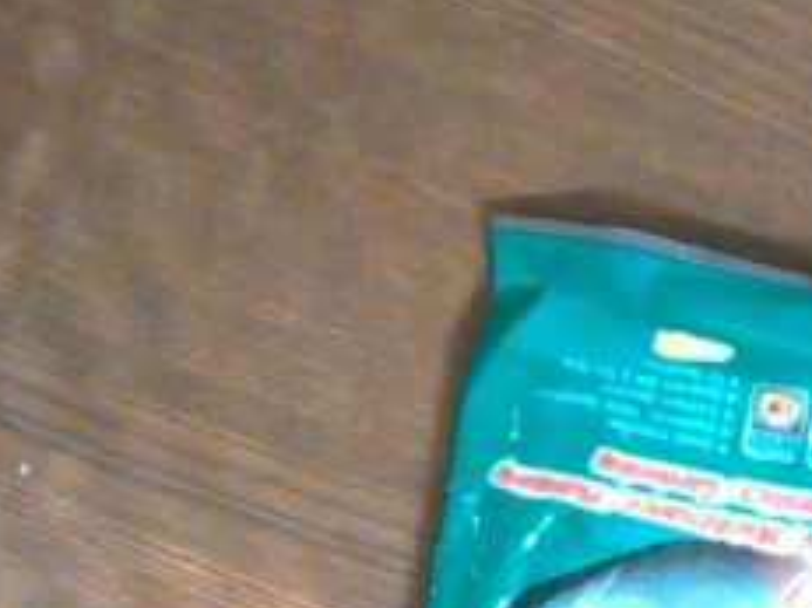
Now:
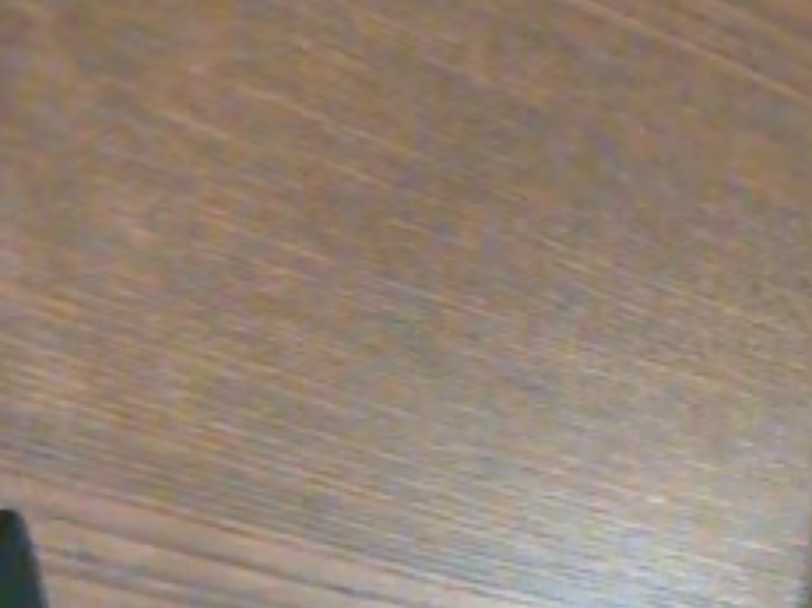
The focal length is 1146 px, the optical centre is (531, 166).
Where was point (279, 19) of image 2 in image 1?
[508, 118]
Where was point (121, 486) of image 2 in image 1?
[377, 479]
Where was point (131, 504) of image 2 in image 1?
[384, 494]
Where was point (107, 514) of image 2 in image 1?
[365, 501]
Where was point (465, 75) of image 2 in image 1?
[648, 162]
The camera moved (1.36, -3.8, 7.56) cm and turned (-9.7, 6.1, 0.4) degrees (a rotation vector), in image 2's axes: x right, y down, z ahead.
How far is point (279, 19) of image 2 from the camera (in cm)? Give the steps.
Same point in image 1: (508, 118)
Lens distortion: small
With the camera's turn undone = (508, 118) rotated by (9.7, -6.1, -0.4) degrees = (382, -80)
Shift in x = 382 - 279 = 103 px
Pixels from centre = 382 - 531 = -149 px
Depth = (focal length * move right - pixels from centre * move ahead) / shift = (1146 * 1.36 - (-149) * 7.56) / 103 = (1558.56 - (-1126.44)) / 103 = 2685 / 103 = 26.1 cm
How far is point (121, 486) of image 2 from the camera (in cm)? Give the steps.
Same point in image 1: (377, 479)
Lens distortion: small
With the camera's turn undone = (377, 479) rotated by (9.7, -6.1, -0.4) degrees = (259, 283)
Shift in y = 283 - 486 = -203 px
Pixels from centre = 283 - 166 = 117 px
Depth = (focal length * move down - pixels from centre * move ahead) / shift = (1146 * (-3.8) - 117 * 7.56) / (-203) = (-4354.8 - 884.52) / (-203) = -5239.32 / (-203) = 25.8 cm
